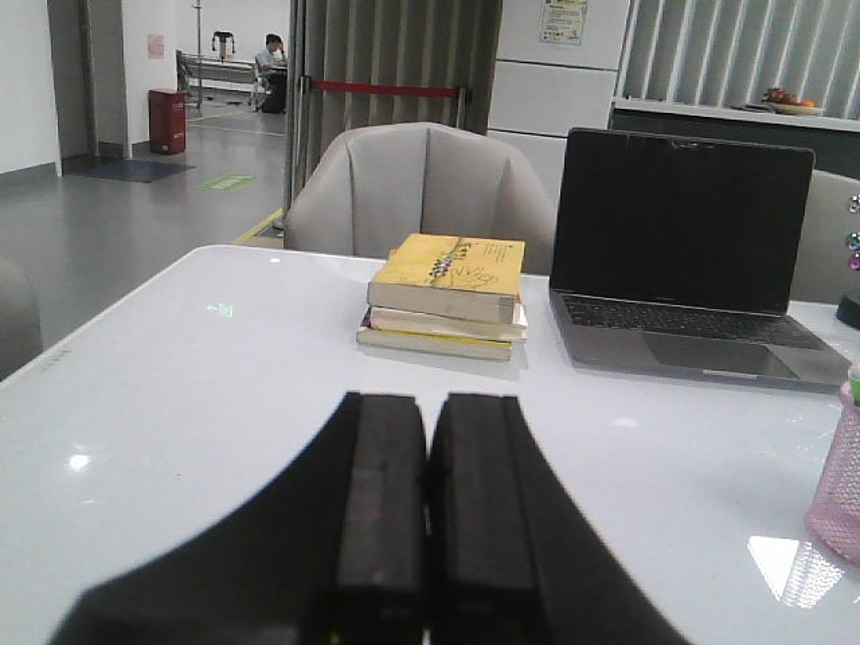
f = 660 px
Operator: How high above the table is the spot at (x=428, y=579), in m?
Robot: Approx. 0.213 meters
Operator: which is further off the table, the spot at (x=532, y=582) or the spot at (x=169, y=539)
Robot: The spot at (x=532, y=582)
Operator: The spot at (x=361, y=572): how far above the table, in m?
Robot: Approx. 0.214 meters
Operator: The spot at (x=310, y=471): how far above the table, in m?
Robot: Approx. 0.214 meters
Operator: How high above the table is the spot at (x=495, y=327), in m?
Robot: Approx. 0.033 meters
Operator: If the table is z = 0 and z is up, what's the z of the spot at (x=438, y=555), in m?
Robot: Approx. 0.214 meters
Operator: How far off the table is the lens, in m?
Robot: Approx. 0.267 meters
